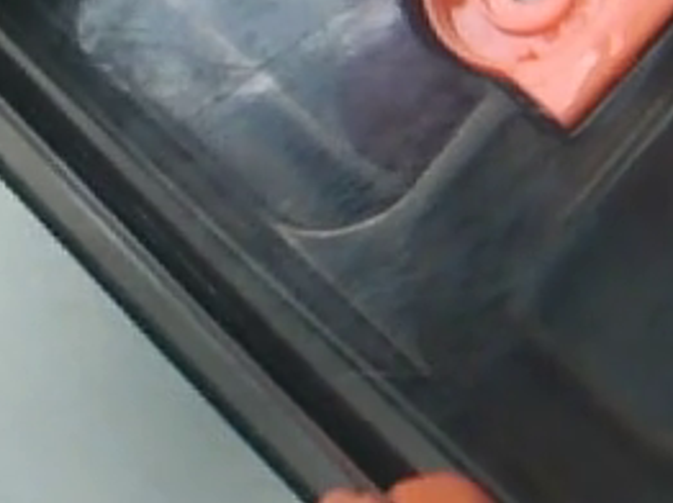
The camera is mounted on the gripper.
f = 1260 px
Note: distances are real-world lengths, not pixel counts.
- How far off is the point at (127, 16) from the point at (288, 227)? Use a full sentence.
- The point at (288, 227) and the point at (127, 16) sit about 0.064 m from each other.
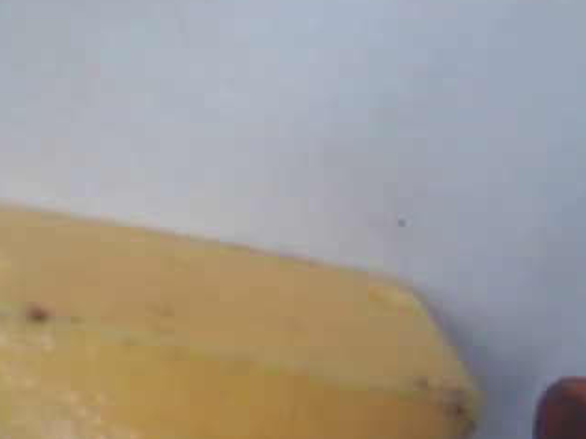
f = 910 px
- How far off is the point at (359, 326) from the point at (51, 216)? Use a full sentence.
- The point at (51, 216) and the point at (359, 326) sit about 0.043 m from each other.
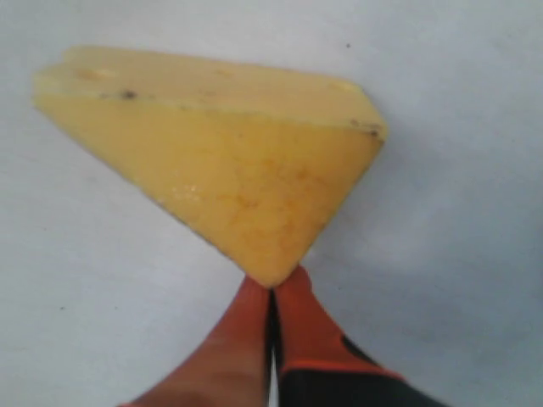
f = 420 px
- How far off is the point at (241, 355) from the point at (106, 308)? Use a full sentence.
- The point at (106, 308) and the point at (241, 355) sit about 0.083 m from each other.
